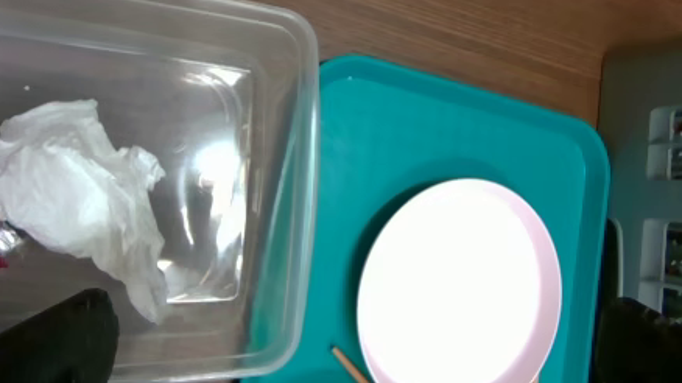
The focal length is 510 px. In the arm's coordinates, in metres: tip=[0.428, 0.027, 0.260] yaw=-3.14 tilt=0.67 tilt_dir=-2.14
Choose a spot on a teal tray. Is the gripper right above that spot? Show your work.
Teal tray: pixel (418, 130)
Spot straight below the gripper: (200, 221)
Offset right in the picture: about 0.164 m
Offset up in the picture: about 0.071 m
Picture right, in the arm's axes = (cos(yaw), sin(yaw)) = (cos(-3.14), sin(-3.14)) = (-1.000, -0.002)
Picture up, in the arm's axes = (-sin(yaw), cos(yaw)) = (0.002, -1.000)
Move = offset right * picture right + offset up * picture up = 0.164 * (-1.000, -0.002) + 0.071 * (0.002, -1.000) = (-0.164, -0.071) m
Target = tip + move = (0.428, 0.027) + (-0.164, -0.071) = (0.264, -0.044) m
Length of the move = sqrt((-0.164)^2 + (-0.071)^2) = 0.179 m
Lined up (within 0.02 m)? 0.179 >= 0.02, so no
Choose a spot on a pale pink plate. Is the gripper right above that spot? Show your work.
Pale pink plate: pixel (460, 291)
Spot straight below the gripper: (200, 221)
Offset right in the picture: about 0.203 m
Offset up in the picture: about -0.059 m
Picture right, in the arm's axes = (cos(yaw), sin(yaw)) = (cos(-3.14), sin(-3.14)) = (-1.000, -0.002)
Picture up, in the arm's axes = (-sin(yaw), cos(yaw)) = (0.002, -1.000)
Move = offset right * picture right + offset up * picture up = 0.203 * (-1.000, -0.002) + (-0.059) * (0.002, -1.000) = (-0.203, 0.059) m
Target = tip + move = (0.428, 0.027) + (-0.203, 0.059) = (0.225, 0.086) m
Length of the move = sqrt((-0.203)^2 + 0.059^2) = 0.211 m
Lined up (within 0.02 m)? 0.211 >= 0.02, so no
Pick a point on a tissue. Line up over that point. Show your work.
Tissue: pixel (49, 175)
Spot straight below the gripper: (200, 221)
Offset right in the picture: about -0.082 m
Offset up in the picture: about 0.028 m
Picture right, in the arm's axes = (cos(yaw), sin(yaw)) = (cos(-3.14), sin(-3.14)) = (-1.000, -0.002)
Picture up, in the arm's axes = (-sin(yaw), cos(yaw)) = (0.002, -1.000)
Move = offset right * picture right + offset up * picture up = -0.082 * (-1.000, -0.002) + 0.028 * (0.002, -1.000) = (0.082, -0.028) m
Target = tip + move = (0.428, 0.027) + (0.082, -0.028) = (0.510, -0.001) m
Length of the move = sqrt(0.082^2 + (-0.028)^2) = 0.087 m
Lined up before moving (within 0.02 m)? 0.087 >= 0.02, so no
